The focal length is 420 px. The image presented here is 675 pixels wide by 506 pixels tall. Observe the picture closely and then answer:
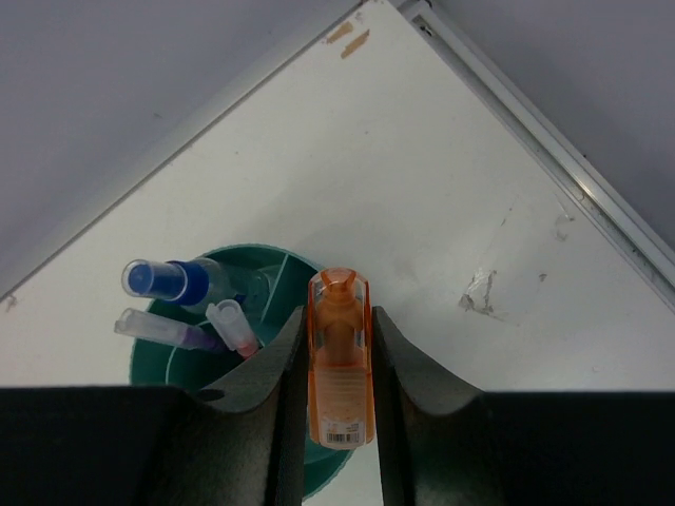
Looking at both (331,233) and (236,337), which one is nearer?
(236,337)

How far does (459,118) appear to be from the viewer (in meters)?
0.32

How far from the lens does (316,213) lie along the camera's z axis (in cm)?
33.8

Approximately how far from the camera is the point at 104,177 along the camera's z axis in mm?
389

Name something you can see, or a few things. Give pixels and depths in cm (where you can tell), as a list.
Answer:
- teal organizer (158, 371)
- short pale tube (229, 322): 18.1 cm
- orange highlighter (340, 371): 14.2 cm
- blue-capped pen (160, 279): 18.9 cm

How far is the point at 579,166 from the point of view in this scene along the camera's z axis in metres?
0.31

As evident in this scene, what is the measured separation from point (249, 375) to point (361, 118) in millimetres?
292

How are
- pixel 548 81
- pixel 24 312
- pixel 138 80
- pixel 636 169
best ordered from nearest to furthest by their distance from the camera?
pixel 636 169, pixel 548 81, pixel 138 80, pixel 24 312

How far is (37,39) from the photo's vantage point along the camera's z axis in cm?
26.9

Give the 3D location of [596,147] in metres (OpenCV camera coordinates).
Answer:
(0.185, -0.083, 0.302)

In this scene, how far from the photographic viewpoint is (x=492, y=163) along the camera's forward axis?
313 mm

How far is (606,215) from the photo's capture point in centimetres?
29.8

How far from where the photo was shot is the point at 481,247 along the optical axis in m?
0.31

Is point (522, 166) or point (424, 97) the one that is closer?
point (522, 166)

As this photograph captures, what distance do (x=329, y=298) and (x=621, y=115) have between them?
25.2cm

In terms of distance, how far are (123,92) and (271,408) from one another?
0.35 metres

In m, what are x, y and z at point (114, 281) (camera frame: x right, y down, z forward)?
(-0.209, 0.020, 0.371)

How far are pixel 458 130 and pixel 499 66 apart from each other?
75 mm
